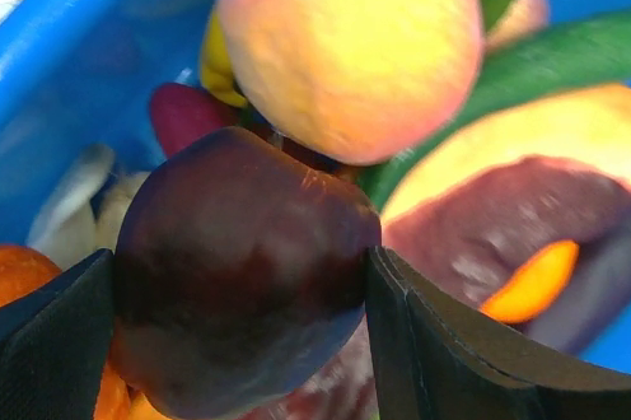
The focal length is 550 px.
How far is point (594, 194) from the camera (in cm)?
22.3
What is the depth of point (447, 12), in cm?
14.4
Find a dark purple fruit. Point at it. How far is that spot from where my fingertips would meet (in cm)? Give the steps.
Where the fingertips would meet: at (241, 260), depth ~ 14.9 cm
Dark purple fruit: at (249, 232), depth ~ 12.6 cm
Forward = object depth - fingertip depth = 12.6 - 14.9 = -2.3 cm
Right of the fingertips ~ 0.3 cm
Down from the fingertips ~ -0.9 cm
Straight-line distance = sqrt(forward**2 + right**2 + down**2) = sqrt((-2.3)**2 + 0.3**2 + (-0.9)**2) = 2.5 cm
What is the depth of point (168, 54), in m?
0.23
